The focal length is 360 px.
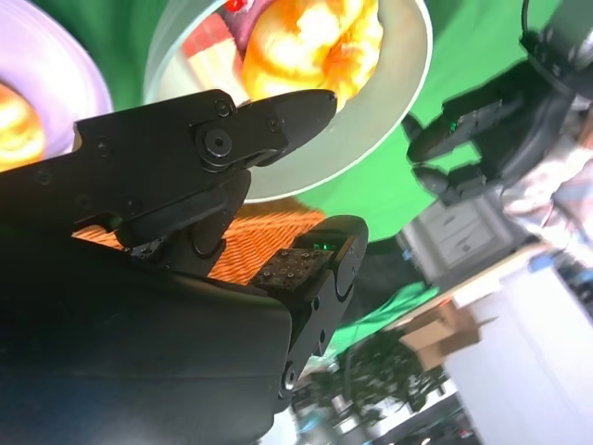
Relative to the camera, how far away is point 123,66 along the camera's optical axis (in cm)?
26.0

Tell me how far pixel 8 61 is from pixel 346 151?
248 mm

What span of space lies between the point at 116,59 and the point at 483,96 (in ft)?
0.913

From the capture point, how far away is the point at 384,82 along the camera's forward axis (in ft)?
0.921

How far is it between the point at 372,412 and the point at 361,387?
23.9cm

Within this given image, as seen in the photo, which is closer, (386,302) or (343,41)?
(343,41)

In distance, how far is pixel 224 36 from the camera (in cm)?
23.3

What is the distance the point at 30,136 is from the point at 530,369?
2293 millimetres

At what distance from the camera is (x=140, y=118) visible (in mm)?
72

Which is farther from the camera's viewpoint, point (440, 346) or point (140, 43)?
point (440, 346)

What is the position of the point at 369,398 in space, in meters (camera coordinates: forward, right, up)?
(3.594, 0.676, -1.773)

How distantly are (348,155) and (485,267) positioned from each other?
1.758 meters

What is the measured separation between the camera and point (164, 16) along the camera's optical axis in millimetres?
194

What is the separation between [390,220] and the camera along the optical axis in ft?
2.431

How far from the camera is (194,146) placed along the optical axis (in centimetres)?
7.8

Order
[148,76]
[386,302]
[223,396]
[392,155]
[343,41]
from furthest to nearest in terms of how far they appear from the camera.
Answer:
1. [386,302]
2. [392,155]
3. [343,41]
4. [148,76]
5. [223,396]

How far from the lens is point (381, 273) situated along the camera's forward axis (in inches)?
47.70

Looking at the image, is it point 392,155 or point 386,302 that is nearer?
point 392,155

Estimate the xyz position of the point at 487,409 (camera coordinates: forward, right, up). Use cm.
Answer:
(212.3, 110.9, -111.9)

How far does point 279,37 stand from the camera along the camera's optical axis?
0.218 metres

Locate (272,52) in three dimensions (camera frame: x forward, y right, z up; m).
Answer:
(0.223, -0.018, 0.106)

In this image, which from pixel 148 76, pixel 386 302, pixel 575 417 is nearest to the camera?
pixel 148 76

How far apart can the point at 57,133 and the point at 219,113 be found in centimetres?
26.1
